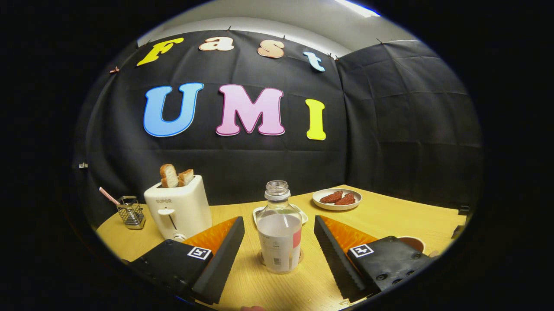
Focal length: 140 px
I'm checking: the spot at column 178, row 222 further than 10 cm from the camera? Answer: Yes
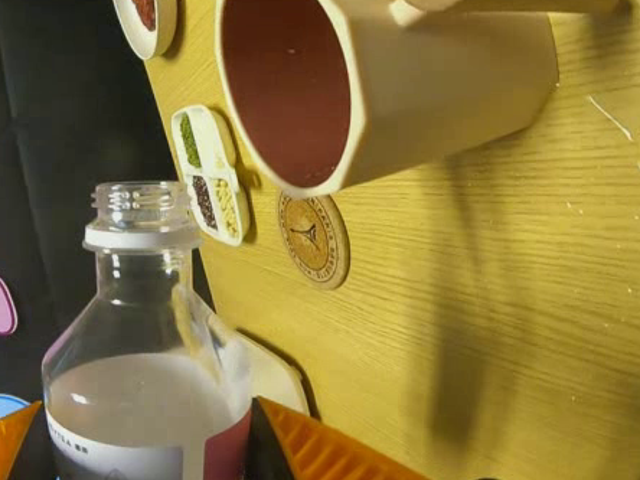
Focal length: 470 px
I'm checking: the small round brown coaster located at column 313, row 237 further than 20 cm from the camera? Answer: Yes
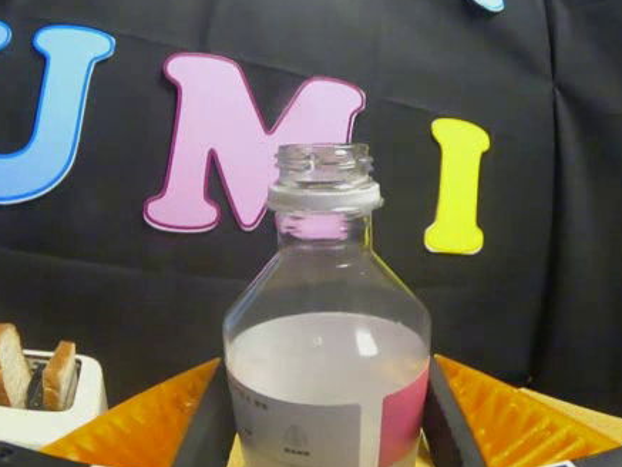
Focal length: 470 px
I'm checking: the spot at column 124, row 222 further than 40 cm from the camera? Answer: Yes
